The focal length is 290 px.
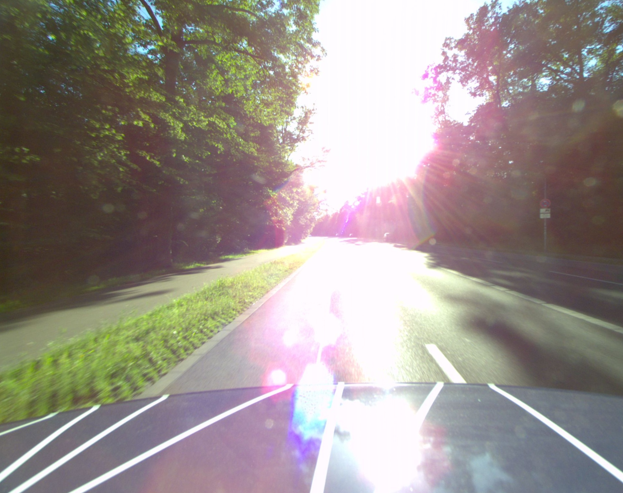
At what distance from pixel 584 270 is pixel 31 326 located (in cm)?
1586

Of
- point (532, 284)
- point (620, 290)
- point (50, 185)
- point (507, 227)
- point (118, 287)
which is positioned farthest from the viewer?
point (507, 227)

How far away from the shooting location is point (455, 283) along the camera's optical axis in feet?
29.0

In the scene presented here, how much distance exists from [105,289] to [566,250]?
24.7 metres

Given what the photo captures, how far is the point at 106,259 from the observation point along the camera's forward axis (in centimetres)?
2035

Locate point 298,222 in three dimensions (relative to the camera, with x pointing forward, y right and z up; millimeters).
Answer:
(50920, -1845, 4308)

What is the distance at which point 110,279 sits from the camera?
1173cm

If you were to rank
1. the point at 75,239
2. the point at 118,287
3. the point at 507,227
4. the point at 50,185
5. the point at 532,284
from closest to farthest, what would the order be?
the point at 532,284 → the point at 75,239 → the point at 118,287 → the point at 50,185 → the point at 507,227

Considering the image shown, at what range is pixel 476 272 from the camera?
10.6 metres

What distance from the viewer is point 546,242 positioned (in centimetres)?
2258

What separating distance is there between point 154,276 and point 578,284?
14.4m

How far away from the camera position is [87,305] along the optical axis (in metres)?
8.00

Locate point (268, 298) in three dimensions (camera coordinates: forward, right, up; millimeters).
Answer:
(8205, -1112, -1385)

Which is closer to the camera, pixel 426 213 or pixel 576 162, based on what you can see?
pixel 576 162

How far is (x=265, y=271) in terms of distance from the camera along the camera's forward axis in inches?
485

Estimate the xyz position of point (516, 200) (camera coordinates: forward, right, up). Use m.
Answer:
(26.59, 20.22, 4.47)

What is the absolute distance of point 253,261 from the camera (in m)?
18.4

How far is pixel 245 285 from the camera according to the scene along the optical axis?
9.50 meters

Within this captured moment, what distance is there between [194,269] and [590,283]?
1539 centimetres

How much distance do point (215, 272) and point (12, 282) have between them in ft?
20.5

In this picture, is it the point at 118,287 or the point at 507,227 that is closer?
the point at 118,287

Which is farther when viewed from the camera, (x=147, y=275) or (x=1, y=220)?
(x=147, y=275)

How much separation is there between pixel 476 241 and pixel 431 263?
21254 millimetres
